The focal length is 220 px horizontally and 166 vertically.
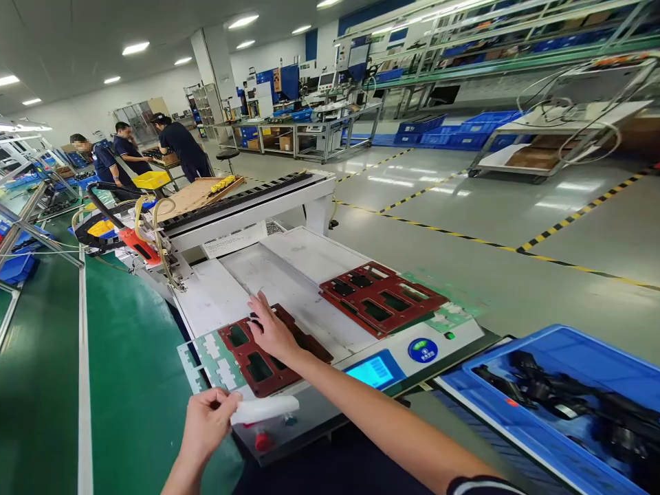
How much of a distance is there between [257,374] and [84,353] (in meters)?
0.816

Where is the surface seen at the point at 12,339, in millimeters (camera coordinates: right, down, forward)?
(-1419, 627, 482)

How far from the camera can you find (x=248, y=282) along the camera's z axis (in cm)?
79.5

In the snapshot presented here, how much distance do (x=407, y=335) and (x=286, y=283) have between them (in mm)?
358

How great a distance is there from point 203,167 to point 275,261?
2.435 meters

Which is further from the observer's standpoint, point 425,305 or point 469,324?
point 469,324

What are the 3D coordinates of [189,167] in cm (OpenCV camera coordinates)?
(-164.3, -141.7, 239.5)

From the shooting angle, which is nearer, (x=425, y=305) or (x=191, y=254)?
(x=425, y=305)

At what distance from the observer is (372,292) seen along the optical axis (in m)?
0.733

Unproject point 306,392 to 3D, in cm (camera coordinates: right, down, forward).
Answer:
(-4.9, 46.7, 57.3)

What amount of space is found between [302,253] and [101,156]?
3.093 m

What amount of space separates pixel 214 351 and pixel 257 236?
0.602m

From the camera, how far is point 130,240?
1.054 feet

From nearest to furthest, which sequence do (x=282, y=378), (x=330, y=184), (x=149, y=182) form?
1. (x=282, y=378)
2. (x=330, y=184)
3. (x=149, y=182)

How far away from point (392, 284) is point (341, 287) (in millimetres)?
129

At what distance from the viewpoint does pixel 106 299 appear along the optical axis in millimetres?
774

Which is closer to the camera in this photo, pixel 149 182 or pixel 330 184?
pixel 330 184

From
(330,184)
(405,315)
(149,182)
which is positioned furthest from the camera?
(149,182)

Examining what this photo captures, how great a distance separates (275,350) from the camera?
0.451 meters

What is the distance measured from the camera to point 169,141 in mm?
2094

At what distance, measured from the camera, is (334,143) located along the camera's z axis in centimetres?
408.1

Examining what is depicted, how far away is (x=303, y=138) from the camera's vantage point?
4232 mm

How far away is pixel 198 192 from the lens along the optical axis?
195.1 centimetres
